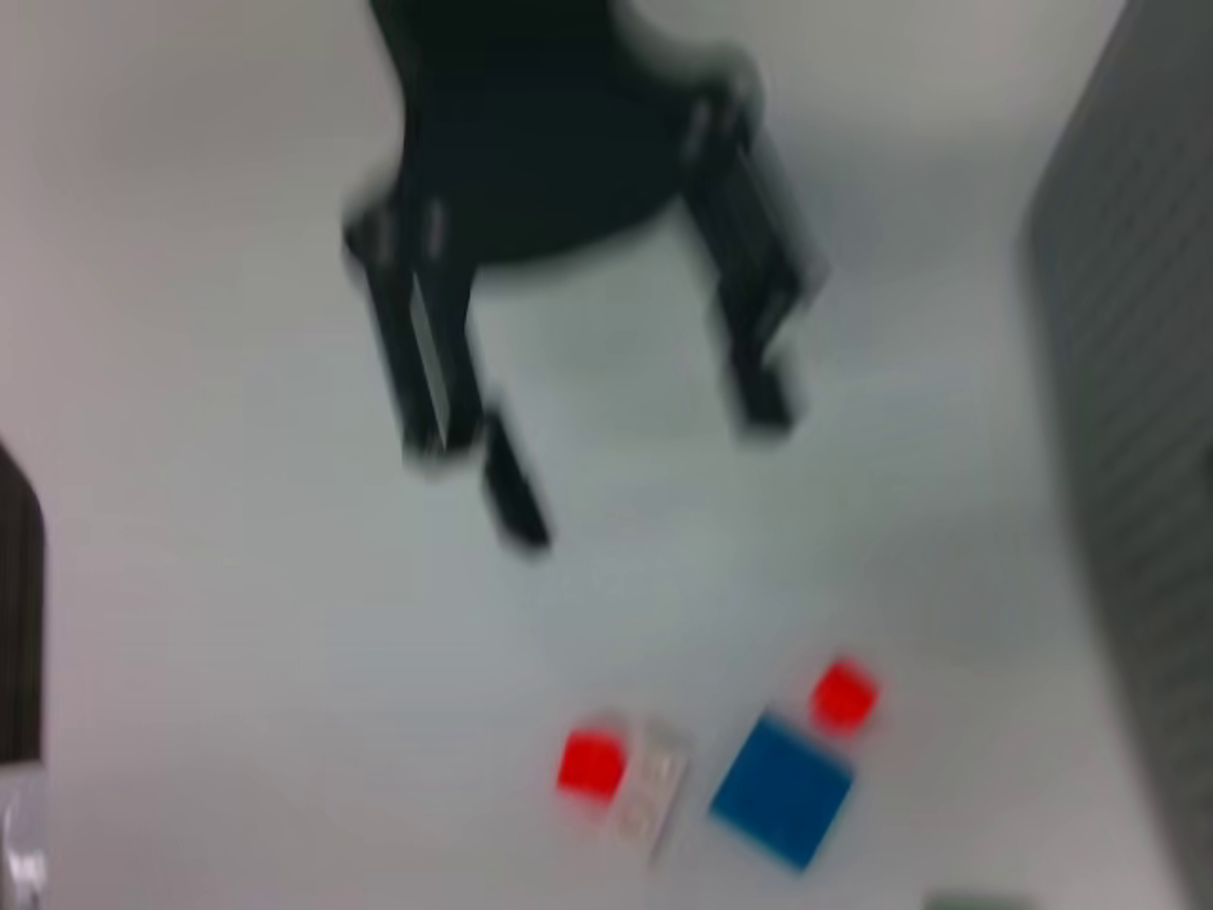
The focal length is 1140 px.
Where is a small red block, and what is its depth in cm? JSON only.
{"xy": [844, 696], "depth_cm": 33.8}
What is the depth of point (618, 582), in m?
0.358
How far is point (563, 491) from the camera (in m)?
0.368
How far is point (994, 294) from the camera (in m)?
0.387
